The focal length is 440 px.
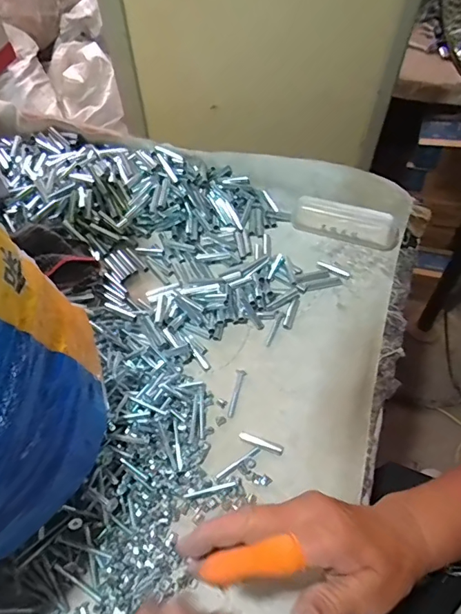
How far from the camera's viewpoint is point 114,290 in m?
0.584

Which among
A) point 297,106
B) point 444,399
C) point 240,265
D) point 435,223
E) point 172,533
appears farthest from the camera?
point 435,223

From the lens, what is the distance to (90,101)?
92.8 cm

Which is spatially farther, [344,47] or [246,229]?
[344,47]

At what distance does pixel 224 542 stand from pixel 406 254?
455 millimetres

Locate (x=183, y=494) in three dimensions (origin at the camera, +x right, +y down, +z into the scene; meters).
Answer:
(-0.046, 0.184, 0.432)

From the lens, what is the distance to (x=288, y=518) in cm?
31.8

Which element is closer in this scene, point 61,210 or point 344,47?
point 61,210

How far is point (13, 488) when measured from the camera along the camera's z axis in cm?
29.3

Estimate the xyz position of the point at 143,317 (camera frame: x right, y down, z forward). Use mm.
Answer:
(-109, 13, 548)

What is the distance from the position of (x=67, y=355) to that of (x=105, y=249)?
0.315 meters

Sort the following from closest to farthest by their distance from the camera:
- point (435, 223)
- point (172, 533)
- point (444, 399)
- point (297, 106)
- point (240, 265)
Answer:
point (172, 533), point (240, 265), point (297, 106), point (444, 399), point (435, 223)

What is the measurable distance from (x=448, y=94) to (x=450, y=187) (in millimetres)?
254

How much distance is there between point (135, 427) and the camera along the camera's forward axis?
43.2cm

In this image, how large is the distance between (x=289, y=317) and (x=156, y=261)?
20.0cm

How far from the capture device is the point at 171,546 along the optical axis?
0.407 meters

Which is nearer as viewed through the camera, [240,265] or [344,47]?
[240,265]

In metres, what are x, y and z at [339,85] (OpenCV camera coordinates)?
(0.204, -0.416, 0.826)

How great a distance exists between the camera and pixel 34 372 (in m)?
0.298

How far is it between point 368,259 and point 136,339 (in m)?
0.328

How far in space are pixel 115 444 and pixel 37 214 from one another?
1.187ft

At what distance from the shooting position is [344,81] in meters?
0.813

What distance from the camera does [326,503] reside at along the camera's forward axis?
0.323m
